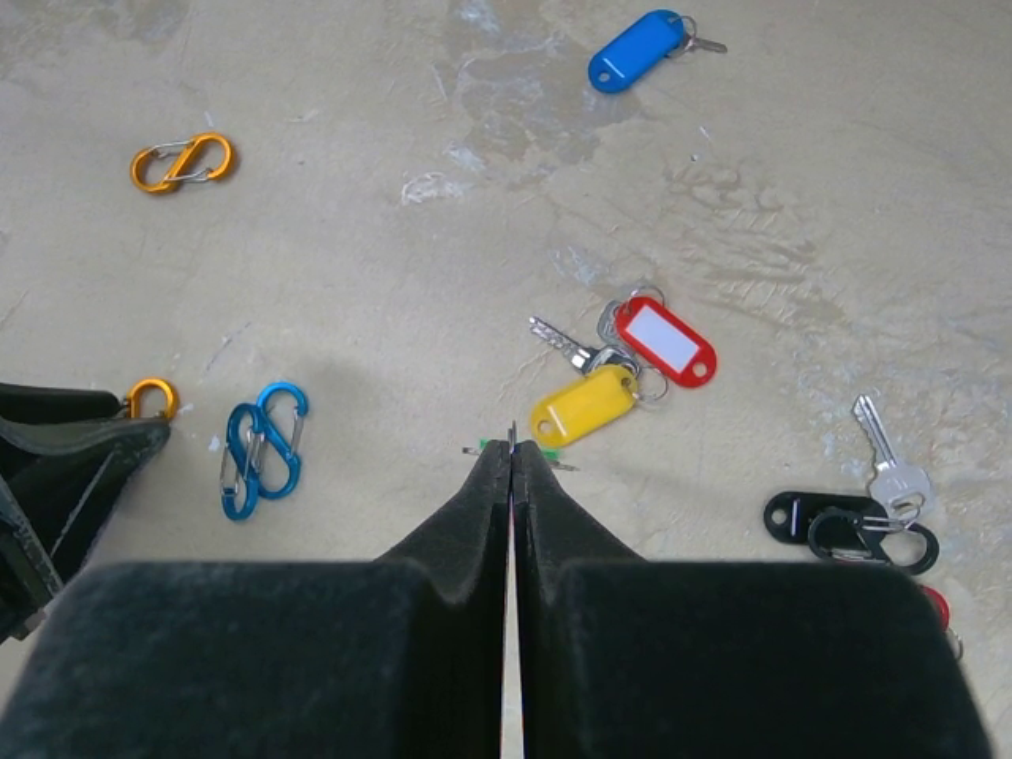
Question: On a slide of this picture viewed from its printed side, which way from the yellow-tagged key at (603, 396) is the orange clip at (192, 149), right or left?
Answer: Left.

Question: If the photo were cut along a vertical line running between the yellow-tagged key at (603, 396) and the orange clip, which piece would hold the orange clip, the left or right one?
Answer: Left.

